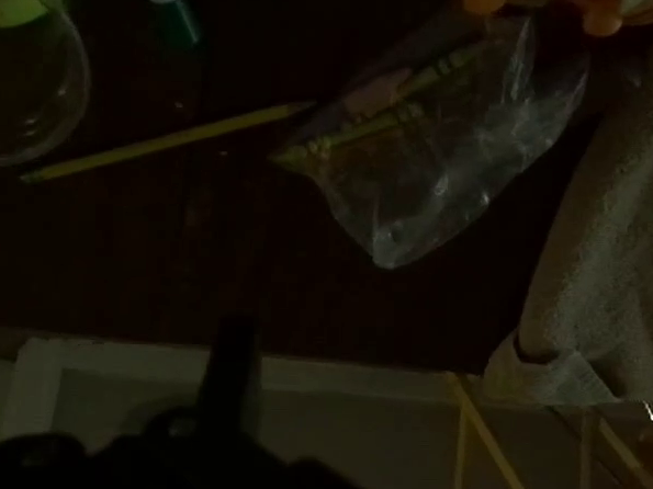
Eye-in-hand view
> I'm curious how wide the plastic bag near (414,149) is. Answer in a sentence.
The real-world width of the plastic bag near (414,149) is close to 8.4cm.
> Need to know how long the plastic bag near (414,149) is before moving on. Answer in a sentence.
The longest measurement of the plastic bag near (414,149) is around 13.6cm.
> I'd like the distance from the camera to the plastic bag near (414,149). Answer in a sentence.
The z-distance from the camera to the plastic bag near (414,149) is 40.6cm.
